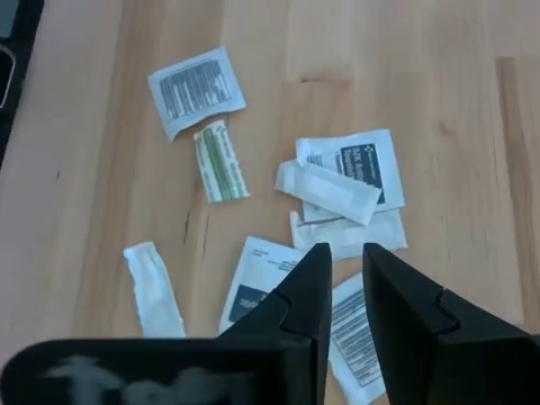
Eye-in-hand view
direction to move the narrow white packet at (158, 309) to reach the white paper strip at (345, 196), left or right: right
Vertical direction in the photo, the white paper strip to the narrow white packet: down.
